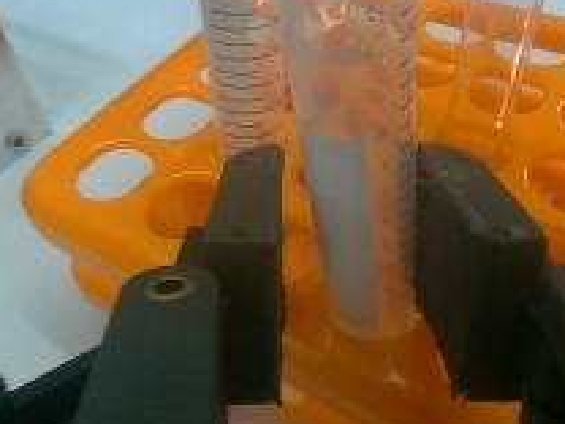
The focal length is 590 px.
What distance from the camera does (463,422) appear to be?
91mm

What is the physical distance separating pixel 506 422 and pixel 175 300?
0.056 m

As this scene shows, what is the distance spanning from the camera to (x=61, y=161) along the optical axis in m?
0.140

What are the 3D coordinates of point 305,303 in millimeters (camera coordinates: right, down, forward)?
(4, 16, 107)

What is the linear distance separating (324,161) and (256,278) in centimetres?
1.7

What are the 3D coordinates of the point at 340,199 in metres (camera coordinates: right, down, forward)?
(0.008, -0.002, 0.076)

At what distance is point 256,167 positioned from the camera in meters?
0.094

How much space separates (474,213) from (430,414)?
0.120 feet

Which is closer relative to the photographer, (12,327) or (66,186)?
(66,186)

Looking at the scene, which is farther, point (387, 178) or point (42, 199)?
point (42, 199)

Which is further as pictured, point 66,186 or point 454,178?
point 66,186

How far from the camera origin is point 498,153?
12.8cm

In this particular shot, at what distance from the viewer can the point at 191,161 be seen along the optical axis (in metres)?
0.136

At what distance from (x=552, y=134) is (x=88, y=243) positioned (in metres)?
0.104

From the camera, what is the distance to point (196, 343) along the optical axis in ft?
0.201

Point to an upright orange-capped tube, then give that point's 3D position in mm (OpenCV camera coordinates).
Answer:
(357, 120), at (9, -11, 68)

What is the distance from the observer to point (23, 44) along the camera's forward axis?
0.271 m

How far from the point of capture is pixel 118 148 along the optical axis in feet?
0.470
